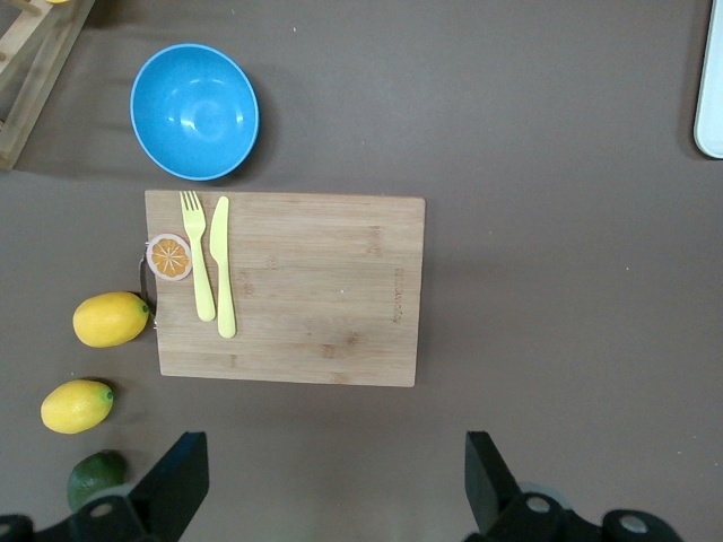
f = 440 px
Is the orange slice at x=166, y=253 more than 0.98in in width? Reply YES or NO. YES
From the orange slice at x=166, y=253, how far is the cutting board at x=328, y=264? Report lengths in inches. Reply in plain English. The distance of the orange slice at x=166, y=253 from the cutting board at x=328, y=264 is about 7.8in.
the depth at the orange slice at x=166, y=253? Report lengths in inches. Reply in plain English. The depth at the orange slice at x=166, y=253 is 20.9in.
